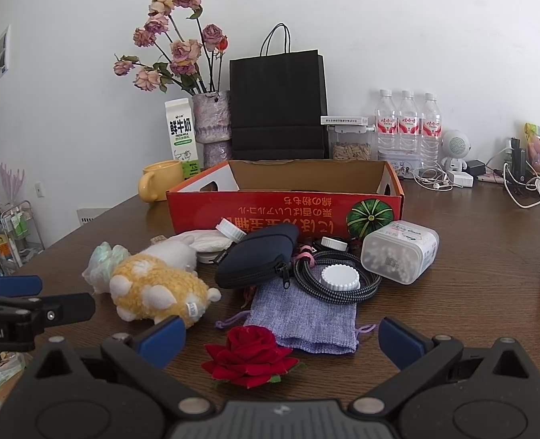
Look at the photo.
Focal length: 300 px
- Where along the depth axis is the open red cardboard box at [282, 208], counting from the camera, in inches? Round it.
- 15 in
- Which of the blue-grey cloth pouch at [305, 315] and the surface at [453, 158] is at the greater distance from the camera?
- the surface at [453, 158]
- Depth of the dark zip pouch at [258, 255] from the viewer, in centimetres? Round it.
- 27 cm
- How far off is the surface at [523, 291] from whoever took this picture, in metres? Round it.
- 0.24 m
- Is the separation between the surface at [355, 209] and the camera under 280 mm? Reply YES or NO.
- NO
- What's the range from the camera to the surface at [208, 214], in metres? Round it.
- 0.42 m
